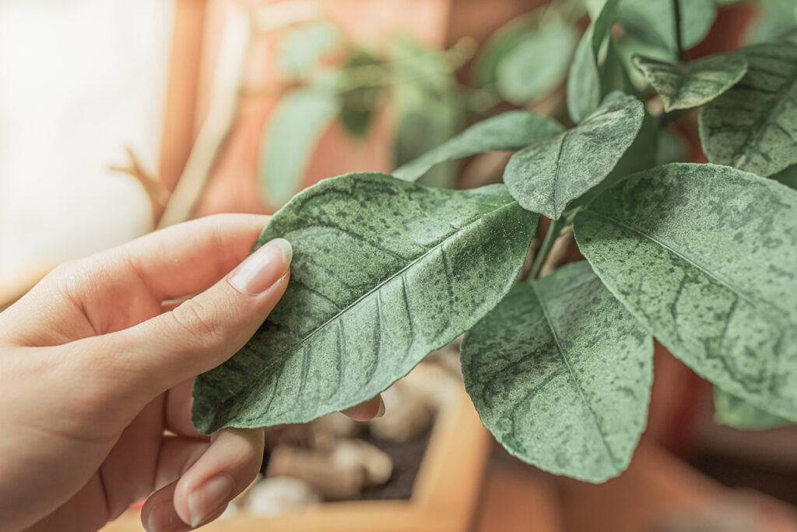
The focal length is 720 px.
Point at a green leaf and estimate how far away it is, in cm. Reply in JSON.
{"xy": [366, 295], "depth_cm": 13.0}
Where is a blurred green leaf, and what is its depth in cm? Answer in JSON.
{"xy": [486, 139], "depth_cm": 15.9}
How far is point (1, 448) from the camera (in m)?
0.133
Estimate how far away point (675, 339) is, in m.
0.109
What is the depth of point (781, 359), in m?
0.103
